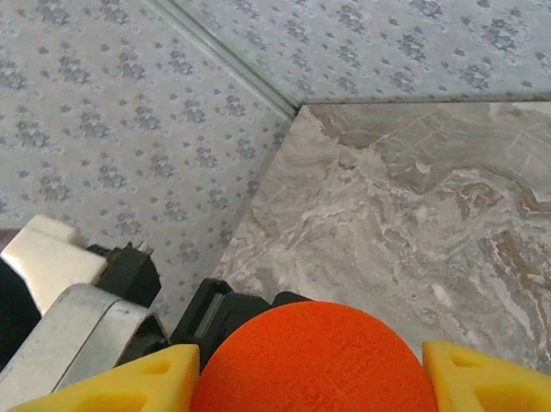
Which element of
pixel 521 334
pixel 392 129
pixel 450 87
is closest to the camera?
pixel 521 334

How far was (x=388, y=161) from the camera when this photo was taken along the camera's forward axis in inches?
24.00

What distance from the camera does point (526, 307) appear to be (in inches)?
15.41

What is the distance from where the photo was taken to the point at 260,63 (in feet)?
2.622

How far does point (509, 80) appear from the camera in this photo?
0.492m

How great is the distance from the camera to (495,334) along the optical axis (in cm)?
40.0

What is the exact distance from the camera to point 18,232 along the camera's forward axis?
13.5 centimetres

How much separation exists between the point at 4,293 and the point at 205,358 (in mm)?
81

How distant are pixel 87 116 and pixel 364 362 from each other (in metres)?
0.717

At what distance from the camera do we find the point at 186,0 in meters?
0.720

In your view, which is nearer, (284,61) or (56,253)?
(56,253)

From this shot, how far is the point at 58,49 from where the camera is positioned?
0.661 meters

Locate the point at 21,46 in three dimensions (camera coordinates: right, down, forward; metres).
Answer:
(-0.365, -0.230, 0.635)

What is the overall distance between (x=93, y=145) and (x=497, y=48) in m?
0.602

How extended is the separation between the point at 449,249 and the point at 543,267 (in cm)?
10.2

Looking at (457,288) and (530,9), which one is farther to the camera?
(457,288)

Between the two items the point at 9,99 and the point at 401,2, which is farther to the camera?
the point at 9,99

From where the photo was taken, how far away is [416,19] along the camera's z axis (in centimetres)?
48.1

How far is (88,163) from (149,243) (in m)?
0.176

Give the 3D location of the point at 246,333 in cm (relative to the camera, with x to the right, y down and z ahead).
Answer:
(-0.6, 2.5, 8.3)

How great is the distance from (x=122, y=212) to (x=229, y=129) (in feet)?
0.826

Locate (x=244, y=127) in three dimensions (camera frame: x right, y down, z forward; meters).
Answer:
(-0.061, -0.156, 0.857)

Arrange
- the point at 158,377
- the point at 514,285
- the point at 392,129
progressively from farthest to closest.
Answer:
the point at 392,129
the point at 514,285
the point at 158,377
